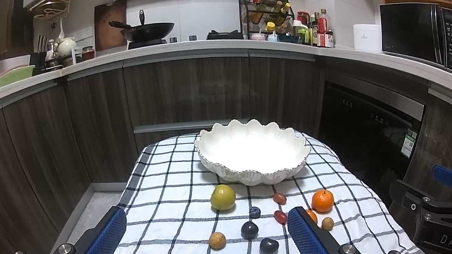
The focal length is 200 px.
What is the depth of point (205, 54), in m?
0.793
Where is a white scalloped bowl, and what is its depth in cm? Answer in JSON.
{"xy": [252, 152], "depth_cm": 54.9}
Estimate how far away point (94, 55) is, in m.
1.175
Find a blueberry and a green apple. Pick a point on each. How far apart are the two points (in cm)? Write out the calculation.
Blueberry: at (254, 212), depth ≈ 33.3 cm
Green apple: at (222, 197), depth ≈ 33.9 cm
Gap in the image plane ≈ 6.3 cm
Depth gap = 33.9 − 33.3 = 0.6 cm
Distance = √(gap in the image plane² + depth gap²) = √(6.3² + 0.6²) = 6.3 cm
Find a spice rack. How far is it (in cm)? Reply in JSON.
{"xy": [268, 18], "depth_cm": 103.5}
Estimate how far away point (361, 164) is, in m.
0.616
